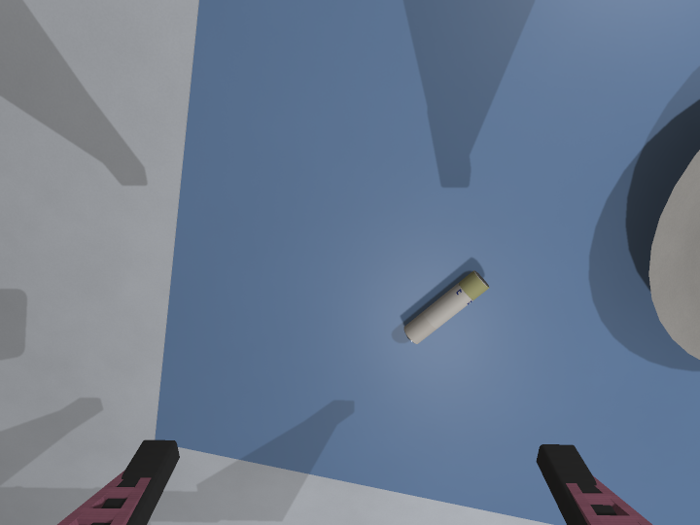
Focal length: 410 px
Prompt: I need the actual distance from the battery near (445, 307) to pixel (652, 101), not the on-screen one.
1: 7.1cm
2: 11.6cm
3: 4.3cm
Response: 2

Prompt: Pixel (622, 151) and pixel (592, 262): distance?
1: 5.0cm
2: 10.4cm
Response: 1

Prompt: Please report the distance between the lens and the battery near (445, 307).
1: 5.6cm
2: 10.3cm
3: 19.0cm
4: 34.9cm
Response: 3

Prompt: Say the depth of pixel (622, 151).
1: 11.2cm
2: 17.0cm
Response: 2

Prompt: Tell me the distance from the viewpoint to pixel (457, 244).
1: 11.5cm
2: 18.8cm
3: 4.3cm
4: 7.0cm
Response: 2

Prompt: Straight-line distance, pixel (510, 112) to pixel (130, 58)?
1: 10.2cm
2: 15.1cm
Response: 2

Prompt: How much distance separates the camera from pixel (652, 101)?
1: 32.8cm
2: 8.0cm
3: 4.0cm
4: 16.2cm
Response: 4

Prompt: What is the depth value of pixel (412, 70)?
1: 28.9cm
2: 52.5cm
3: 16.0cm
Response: 3

